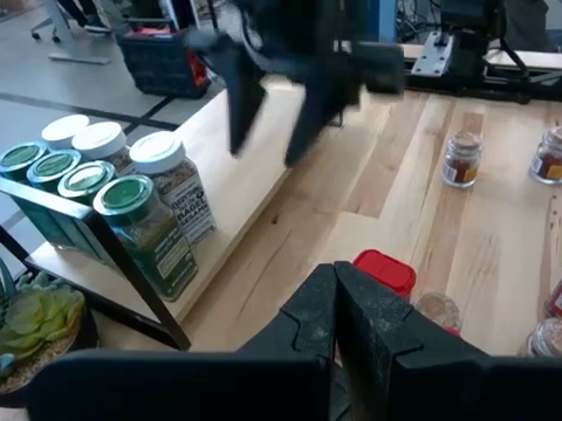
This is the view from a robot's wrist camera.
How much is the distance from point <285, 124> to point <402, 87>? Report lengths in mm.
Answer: ~269 millimeters
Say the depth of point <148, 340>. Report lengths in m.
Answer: ~0.361 meters
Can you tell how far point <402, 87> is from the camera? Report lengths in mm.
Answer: ~276 millimeters
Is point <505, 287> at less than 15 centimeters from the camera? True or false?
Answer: false
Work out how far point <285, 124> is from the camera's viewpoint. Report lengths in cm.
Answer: ~53.1 centimeters
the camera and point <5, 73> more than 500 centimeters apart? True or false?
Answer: false
